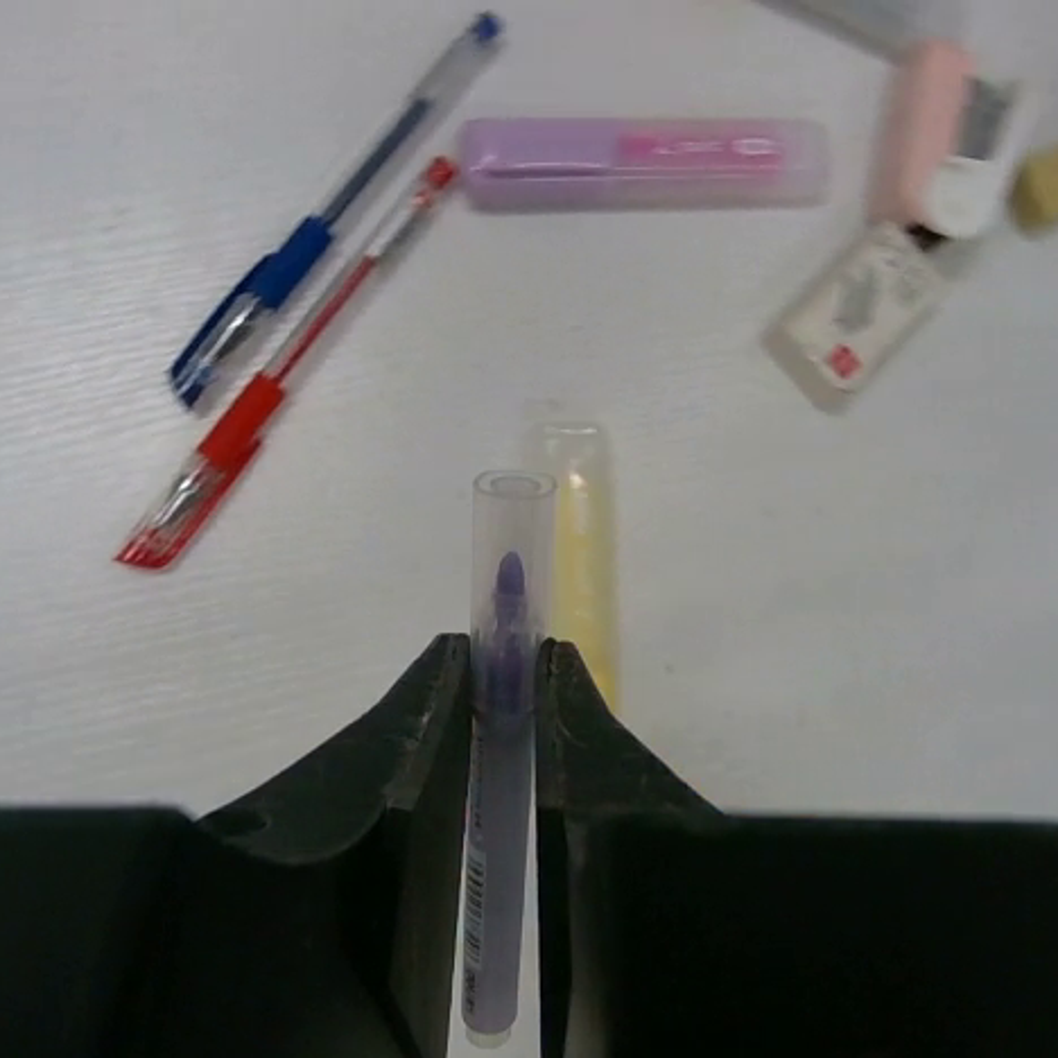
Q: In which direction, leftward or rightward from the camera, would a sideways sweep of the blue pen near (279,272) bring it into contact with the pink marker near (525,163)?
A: rightward
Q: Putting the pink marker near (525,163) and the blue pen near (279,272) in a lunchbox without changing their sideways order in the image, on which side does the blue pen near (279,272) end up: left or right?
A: left
